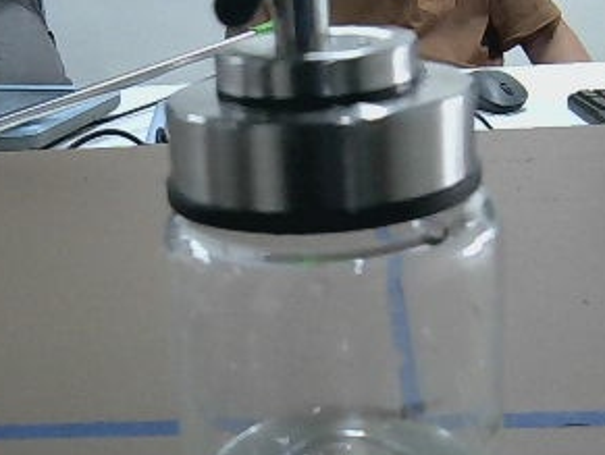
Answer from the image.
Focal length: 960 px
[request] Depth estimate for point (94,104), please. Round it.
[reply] Approx. 1.21 m.
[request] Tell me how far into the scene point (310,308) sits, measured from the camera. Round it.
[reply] Approx. 0.14 m.
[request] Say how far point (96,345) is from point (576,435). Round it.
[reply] Approx. 0.21 m.
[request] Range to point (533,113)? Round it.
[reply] Approx. 1.14 m.
